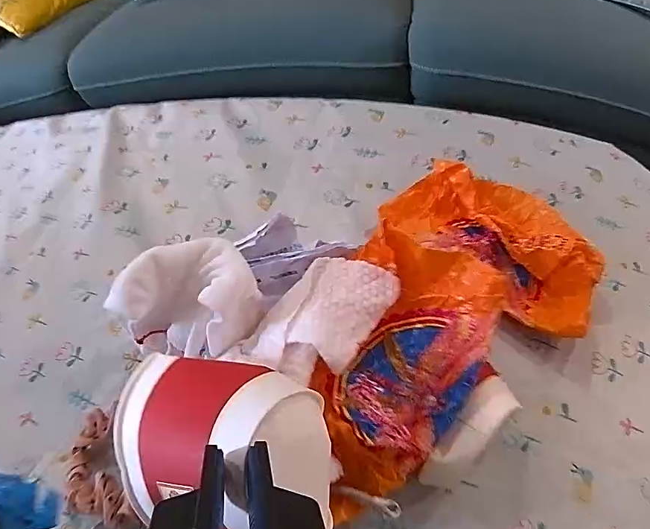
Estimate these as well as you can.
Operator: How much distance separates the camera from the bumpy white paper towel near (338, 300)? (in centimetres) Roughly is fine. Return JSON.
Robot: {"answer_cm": 20}
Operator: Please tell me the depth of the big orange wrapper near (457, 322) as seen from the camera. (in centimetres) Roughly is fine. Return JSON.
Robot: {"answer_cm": 19}
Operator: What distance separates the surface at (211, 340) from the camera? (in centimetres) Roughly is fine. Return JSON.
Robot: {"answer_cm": 20}
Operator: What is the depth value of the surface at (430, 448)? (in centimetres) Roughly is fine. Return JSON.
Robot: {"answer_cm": 17}
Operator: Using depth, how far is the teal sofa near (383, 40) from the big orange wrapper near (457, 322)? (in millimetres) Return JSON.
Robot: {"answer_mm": 680}
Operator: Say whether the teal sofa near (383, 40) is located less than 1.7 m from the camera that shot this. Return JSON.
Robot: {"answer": true}
